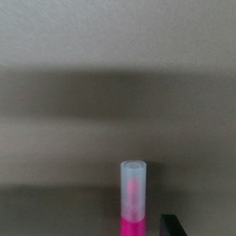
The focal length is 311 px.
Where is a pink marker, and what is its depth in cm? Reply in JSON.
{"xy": [131, 229], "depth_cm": 19.6}
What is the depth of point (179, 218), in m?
0.202
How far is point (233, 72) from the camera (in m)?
0.183
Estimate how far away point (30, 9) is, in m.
0.172
